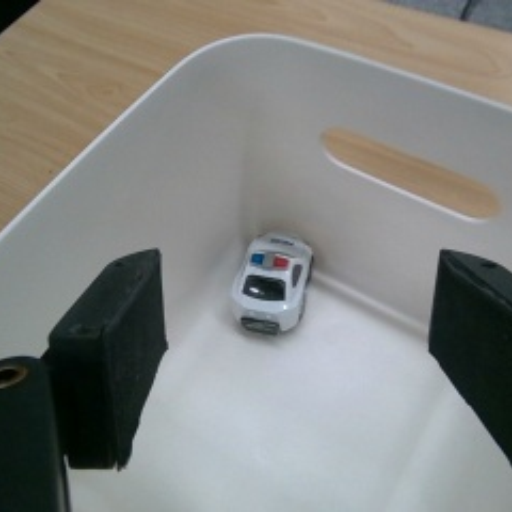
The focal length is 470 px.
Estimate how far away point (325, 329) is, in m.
0.271
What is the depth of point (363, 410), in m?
0.248
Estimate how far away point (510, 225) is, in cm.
18.8
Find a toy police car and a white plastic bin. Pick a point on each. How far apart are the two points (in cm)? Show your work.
Toy police car: pixel (276, 272), depth ≈ 25.3 cm
White plastic bin: pixel (310, 421), depth ≈ 24.8 cm
Offset in the image plane ≈ 8.2 cm
Depth offset = 25.3 − 24.8 = 0.5 cm
Straight-line distance = √(offset in the image plane² + depth offset²) = √(8.2² + 0.5²) = 8.2 cm
